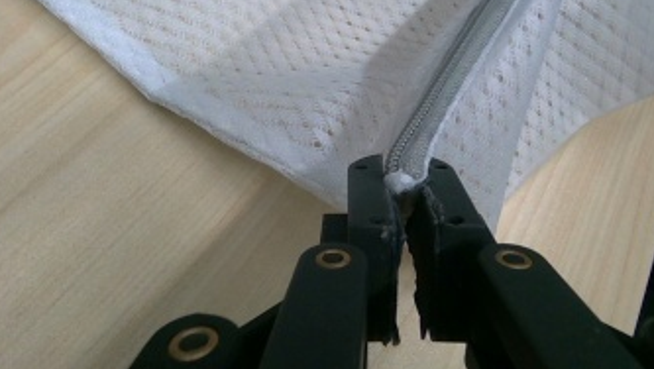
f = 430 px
Tell me if the point at 91,212 is beyond 20cm from the camera. True or false?
false

is the point at 364,193 nearer to camera compared to the point at 592,305
True or false?
true

Range to the point at 499,299? Give it in centimeters. Tell me briefly.
The camera depth at the point at 499,299 is 6cm.

